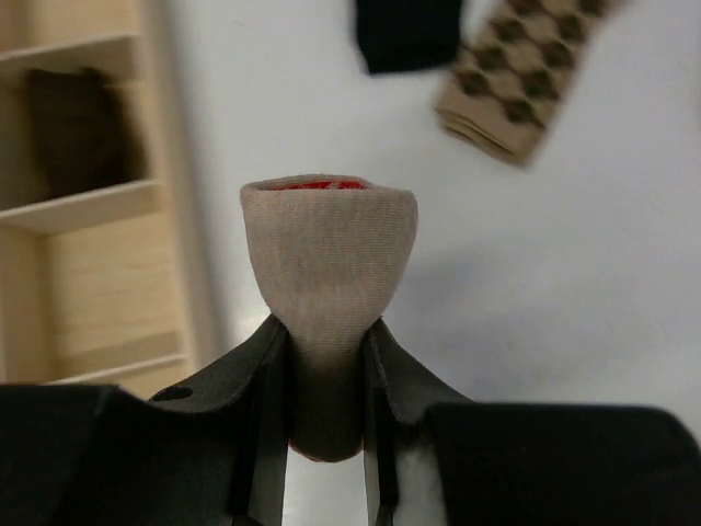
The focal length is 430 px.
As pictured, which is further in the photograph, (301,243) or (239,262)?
(239,262)

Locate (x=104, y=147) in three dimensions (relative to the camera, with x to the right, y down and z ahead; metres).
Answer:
(-0.165, -0.080, 0.287)

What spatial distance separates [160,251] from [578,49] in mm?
334

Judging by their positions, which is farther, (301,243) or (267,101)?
(267,101)

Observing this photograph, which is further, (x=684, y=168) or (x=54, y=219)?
(x=684, y=168)

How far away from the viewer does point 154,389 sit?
11.15 inches

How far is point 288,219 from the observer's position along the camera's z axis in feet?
0.352

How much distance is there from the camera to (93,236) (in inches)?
11.87

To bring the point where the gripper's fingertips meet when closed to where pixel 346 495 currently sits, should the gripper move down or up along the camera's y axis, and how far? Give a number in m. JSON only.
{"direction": "down", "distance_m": 0.131}

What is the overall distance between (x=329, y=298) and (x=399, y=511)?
2.34 inches

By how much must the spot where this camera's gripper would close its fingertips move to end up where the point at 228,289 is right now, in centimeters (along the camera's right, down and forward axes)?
(-7.8, -0.1, 14.8)

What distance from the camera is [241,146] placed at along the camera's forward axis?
31.4 centimetres

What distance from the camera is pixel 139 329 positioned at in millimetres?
291

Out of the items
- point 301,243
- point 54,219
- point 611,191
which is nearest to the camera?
point 301,243

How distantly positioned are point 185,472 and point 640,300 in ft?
1.090

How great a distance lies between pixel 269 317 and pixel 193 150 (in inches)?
9.00

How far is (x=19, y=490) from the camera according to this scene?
0.097 feet

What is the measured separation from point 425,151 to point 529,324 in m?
0.143

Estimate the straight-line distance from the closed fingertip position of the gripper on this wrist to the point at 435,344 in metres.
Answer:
0.161

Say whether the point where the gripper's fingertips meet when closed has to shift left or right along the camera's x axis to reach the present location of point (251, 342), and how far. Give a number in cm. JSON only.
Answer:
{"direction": "left", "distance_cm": 1.8}

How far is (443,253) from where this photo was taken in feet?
0.992

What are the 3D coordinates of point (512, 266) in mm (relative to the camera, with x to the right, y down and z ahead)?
(115, 1, 301)

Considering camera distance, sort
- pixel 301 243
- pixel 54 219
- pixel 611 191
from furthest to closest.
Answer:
1. pixel 611 191
2. pixel 54 219
3. pixel 301 243

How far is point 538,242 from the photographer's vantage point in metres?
0.304

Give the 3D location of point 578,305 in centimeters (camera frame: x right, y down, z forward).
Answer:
(16.1, 2.7, 29.7)

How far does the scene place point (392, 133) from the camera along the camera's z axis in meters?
0.316

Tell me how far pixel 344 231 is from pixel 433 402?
5.1 centimetres
